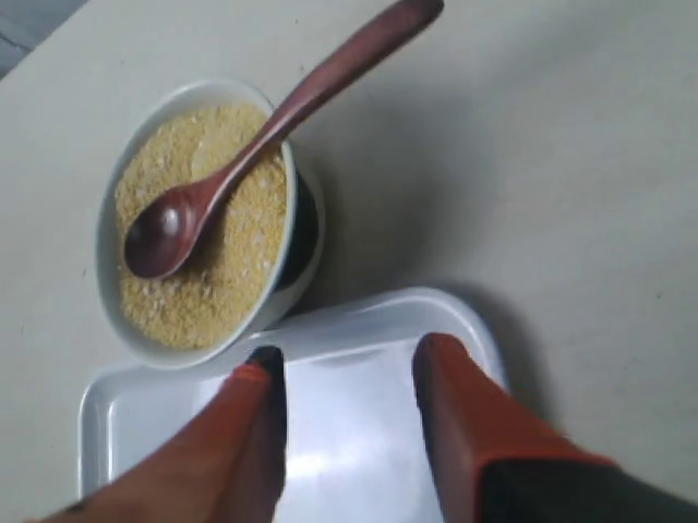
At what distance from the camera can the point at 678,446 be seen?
15.7 centimetres

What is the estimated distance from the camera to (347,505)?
8.54 inches

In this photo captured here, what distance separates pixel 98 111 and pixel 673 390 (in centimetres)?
38.7

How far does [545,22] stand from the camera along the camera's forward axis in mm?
206

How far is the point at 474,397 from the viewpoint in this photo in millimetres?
90

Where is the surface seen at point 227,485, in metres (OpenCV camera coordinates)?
(-0.016, 0.032, 0.071)

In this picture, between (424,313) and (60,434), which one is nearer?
(424,313)

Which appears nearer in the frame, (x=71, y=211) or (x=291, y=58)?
(x=291, y=58)

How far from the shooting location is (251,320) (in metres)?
0.196

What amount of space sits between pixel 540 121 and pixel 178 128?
157 mm

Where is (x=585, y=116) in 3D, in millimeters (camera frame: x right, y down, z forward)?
(83, -43, 190)

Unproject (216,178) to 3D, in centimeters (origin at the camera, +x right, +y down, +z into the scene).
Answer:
(-5.4, -2.5, 22.0)

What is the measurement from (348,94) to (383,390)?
137mm

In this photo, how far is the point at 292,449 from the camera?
0.779 ft

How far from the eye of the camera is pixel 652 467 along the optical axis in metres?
0.160

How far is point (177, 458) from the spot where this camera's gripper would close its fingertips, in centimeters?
5.2

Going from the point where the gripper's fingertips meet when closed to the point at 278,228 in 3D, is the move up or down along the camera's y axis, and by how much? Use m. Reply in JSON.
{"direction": "up", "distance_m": 0.038}

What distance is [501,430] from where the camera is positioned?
0.262ft

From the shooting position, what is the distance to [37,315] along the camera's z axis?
394mm

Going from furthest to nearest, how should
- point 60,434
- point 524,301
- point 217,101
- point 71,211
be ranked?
point 71,211 > point 60,434 > point 217,101 > point 524,301

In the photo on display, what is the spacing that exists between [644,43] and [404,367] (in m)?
0.144

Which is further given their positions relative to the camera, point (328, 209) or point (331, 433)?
point (328, 209)

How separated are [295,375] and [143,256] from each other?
0.086m

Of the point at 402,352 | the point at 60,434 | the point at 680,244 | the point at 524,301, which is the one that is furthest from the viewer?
the point at 60,434

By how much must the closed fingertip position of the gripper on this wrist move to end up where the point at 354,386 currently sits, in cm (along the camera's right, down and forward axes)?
(0.1, 2.8, 10.4)

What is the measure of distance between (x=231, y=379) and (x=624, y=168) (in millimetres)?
147

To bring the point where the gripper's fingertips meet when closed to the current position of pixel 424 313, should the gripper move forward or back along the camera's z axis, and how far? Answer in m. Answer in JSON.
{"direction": "forward", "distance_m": 0.085}
